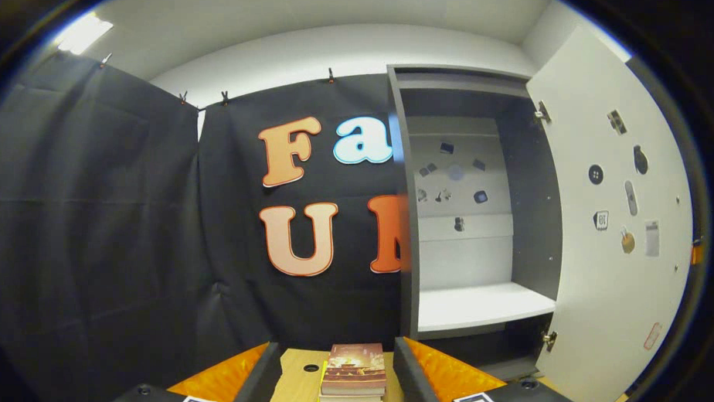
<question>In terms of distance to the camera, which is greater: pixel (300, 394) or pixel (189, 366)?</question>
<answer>pixel (189, 366)</answer>
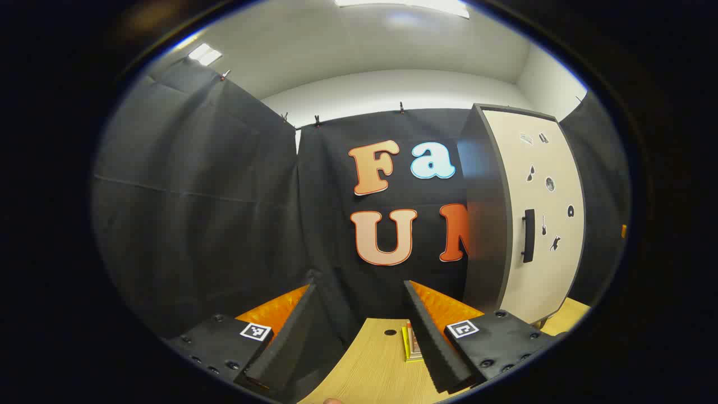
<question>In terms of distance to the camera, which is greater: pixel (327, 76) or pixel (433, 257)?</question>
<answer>pixel (327, 76)</answer>
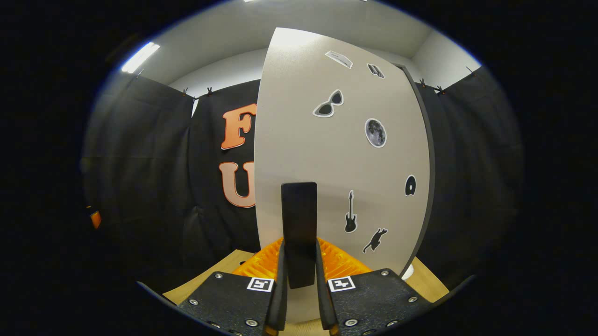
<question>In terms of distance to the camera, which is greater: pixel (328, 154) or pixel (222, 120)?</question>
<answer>pixel (222, 120)</answer>
